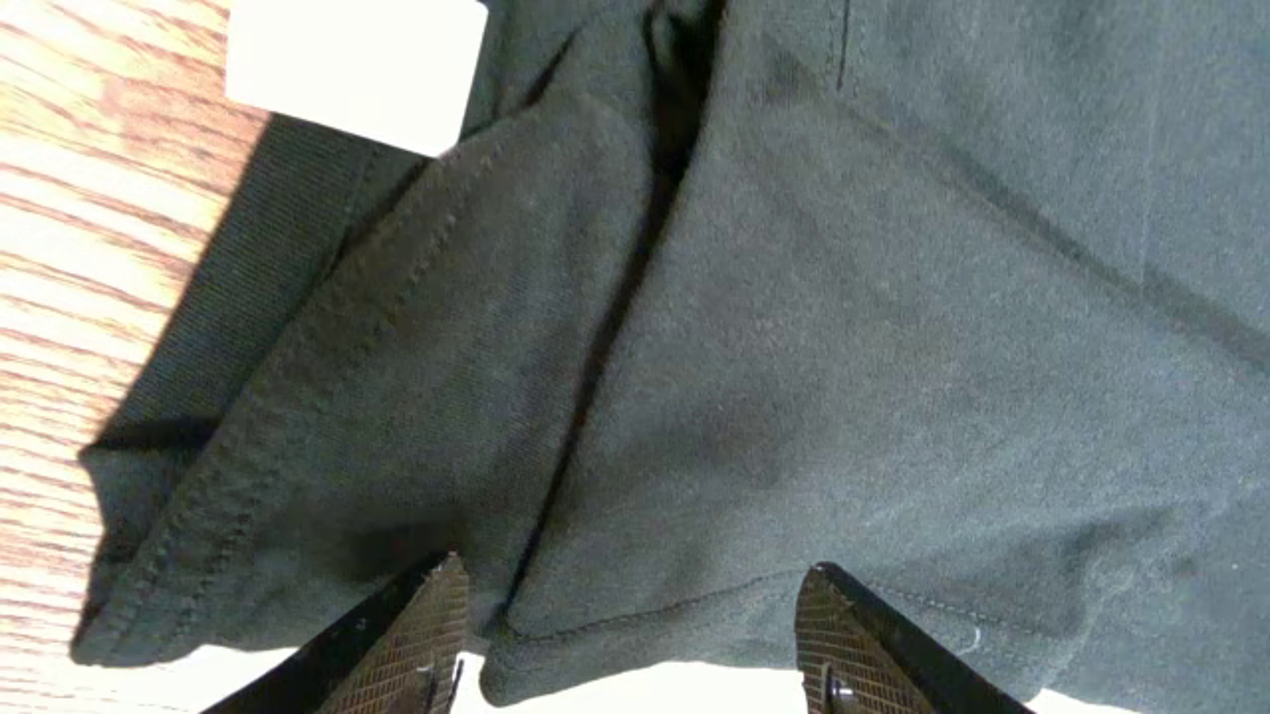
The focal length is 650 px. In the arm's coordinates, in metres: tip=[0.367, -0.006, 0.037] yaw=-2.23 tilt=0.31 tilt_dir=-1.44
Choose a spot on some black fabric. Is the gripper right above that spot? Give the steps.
Black fabric: pixel (804, 304)
Going straight down, the gripper lands at: (591, 481)
Error right in the image ≈ 0.044 m
Error up in the image ≈ 0.035 m
Image right, in the arm's axes = (cos(yaw), sin(yaw)) = (cos(-2.23), sin(-2.23)) = (-0.612, -0.790)
Image up, in the arm's axes = (-sin(yaw), cos(yaw)) = (0.790, -0.612)
Move = error right · image right + error up · image up = 0.044 · (-0.612, -0.790) + 0.035 · (0.790, -0.612) = (0.001, -0.056) m
Goal = tip + move = (0.367, -0.006) + (0.001, -0.056) = (0.368, -0.062) m
Distance to move = √(0.001² + (-0.056)²) = 0.056 m
Lined up (within 0.02 m)? 0.056 ≥ 0.02, so no
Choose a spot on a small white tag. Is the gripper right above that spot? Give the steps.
Small white tag: pixel (360, 66)
Going straight down, the gripper lands at: (591, 481)
Error right in the image ≈ -0.038 m
Error up in the image ≈ 0.077 m
Image right, in the arm's axes = (cos(yaw), sin(yaw)) = (cos(-2.23), sin(-2.23)) = (-0.612, -0.790)
Image up, in the arm's axes = (-sin(yaw), cos(yaw)) = (0.790, -0.612)
Move = error right · image right + error up · image up = -0.038 · (-0.612, -0.790) + 0.077 · (0.790, -0.612) = (0.084, -0.017) m
Goal = tip + move = (0.367, -0.006) + (0.084, -0.017) = (0.451, -0.023) m
Distance to move = √(0.084² + (-0.017)²) = 0.086 m
Lined up (within 0.02 m)? 0.086 ≥ 0.02, so no
